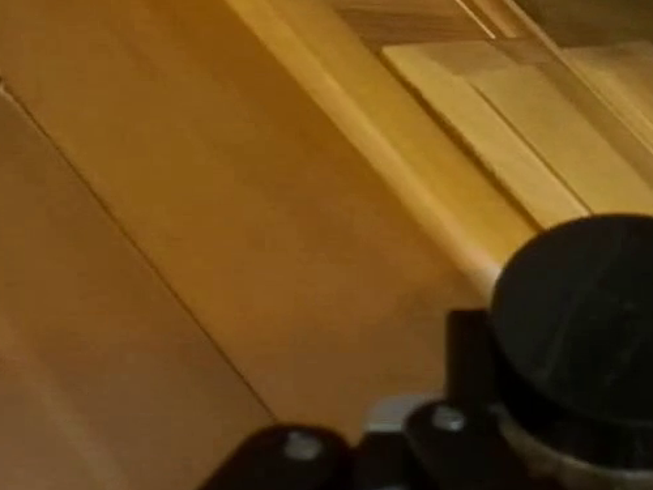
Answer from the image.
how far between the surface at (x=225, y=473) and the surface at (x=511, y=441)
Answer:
5.0cm
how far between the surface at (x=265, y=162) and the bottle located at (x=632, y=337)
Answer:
14.1cm
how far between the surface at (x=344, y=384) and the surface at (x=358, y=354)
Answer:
1.1cm
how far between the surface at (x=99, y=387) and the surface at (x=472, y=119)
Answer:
16.2cm
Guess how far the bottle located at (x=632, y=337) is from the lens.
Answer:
14.5cm
